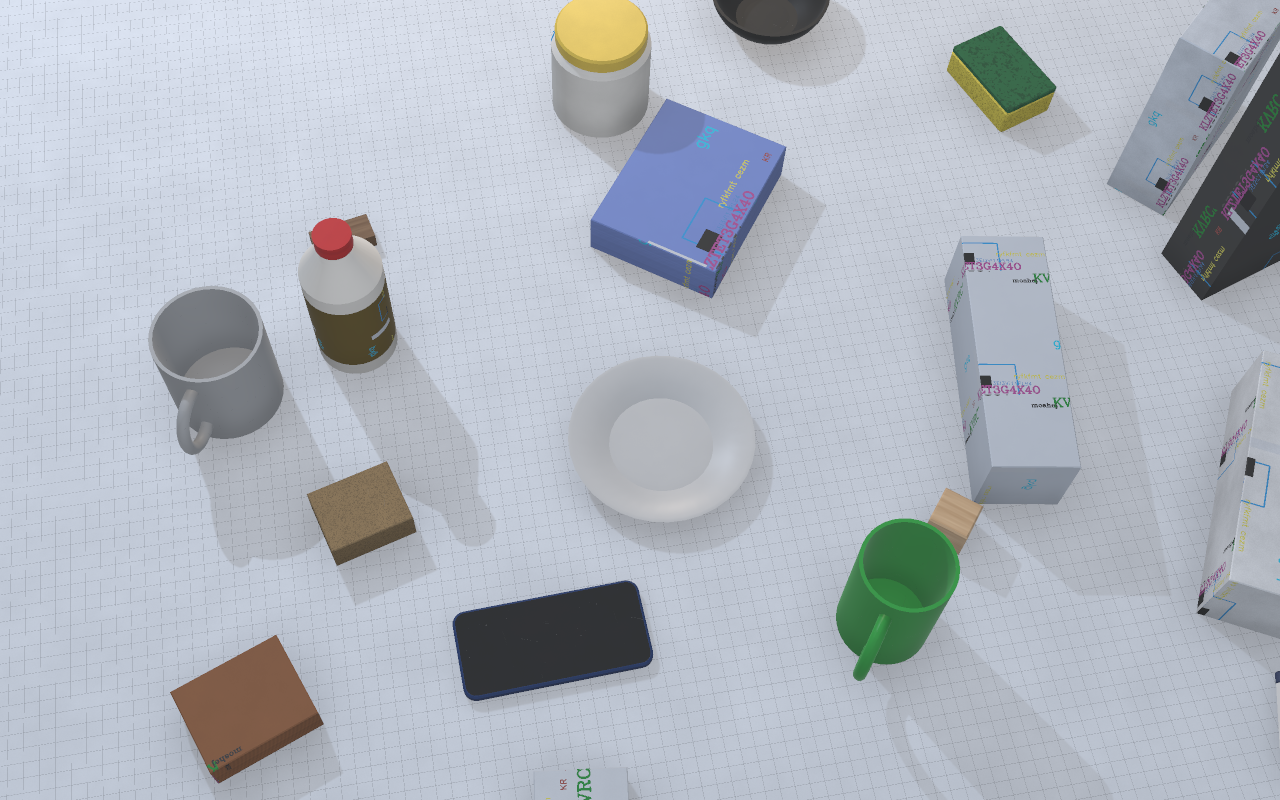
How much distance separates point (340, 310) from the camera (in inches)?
46.40

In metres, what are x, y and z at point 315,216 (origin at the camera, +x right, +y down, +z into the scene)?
(-0.288, -0.163, 1.341)

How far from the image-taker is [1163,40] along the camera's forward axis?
147.4 cm

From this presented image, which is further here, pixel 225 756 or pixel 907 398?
pixel 907 398

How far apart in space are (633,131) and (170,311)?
17.94 inches

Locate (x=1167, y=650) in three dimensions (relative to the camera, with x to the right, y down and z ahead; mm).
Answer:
(408, 194, 1171)

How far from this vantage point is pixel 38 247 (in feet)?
4.317

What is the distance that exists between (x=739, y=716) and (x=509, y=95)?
62.4 centimetres

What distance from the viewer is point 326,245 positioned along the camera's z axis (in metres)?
1.140

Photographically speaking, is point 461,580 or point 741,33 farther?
point 741,33

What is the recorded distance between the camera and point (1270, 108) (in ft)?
3.784

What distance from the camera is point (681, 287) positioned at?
1.318 m

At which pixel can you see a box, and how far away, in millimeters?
[362,513], 1173 millimeters

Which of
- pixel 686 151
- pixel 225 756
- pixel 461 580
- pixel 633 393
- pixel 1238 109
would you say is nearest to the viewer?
pixel 225 756

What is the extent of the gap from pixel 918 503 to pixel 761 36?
1.561 ft

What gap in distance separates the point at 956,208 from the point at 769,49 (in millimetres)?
245

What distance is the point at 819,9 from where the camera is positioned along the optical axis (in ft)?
4.744

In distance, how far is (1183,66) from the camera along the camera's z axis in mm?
1234
